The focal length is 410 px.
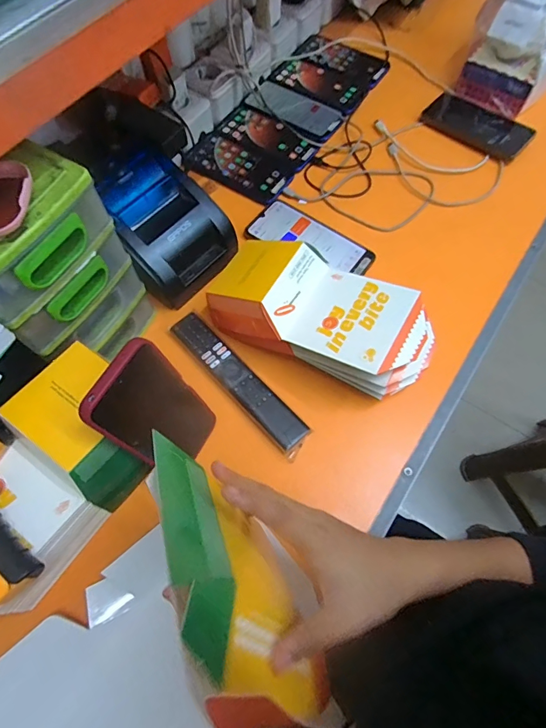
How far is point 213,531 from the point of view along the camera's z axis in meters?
0.241

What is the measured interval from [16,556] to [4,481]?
0.232 feet

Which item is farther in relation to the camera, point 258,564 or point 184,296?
point 184,296

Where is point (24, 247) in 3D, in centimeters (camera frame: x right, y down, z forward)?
(-18.2, -8.5, 29.9)

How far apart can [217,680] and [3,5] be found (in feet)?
1.264

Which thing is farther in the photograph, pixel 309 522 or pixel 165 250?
pixel 165 250

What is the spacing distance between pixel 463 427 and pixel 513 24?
1.096 m

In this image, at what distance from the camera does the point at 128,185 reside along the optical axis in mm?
463

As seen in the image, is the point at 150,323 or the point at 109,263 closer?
the point at 109,263

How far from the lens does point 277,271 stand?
429 mm

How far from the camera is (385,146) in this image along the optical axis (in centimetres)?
60.7

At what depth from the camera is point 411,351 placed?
400 mm

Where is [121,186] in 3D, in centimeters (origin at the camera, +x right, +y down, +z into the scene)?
(-17.1, -20.0, 46.2)

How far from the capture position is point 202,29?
1.980ft

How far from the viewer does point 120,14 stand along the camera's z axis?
0.931 feet

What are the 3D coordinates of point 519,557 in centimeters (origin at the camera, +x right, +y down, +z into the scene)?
(19.3, 15.1, 32.0)

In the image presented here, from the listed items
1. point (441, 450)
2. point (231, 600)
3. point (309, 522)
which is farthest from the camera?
point (441, 450)

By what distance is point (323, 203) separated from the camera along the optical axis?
57.6 centimetres

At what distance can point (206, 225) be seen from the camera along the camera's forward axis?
1.601 ft

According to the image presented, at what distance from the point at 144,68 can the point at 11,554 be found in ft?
2.056

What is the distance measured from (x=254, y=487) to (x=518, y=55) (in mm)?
674

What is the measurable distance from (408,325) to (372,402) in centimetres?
11.0

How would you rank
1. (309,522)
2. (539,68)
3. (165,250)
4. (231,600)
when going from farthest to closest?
(539,68) → (165,250) → (309,522) → (231,600)
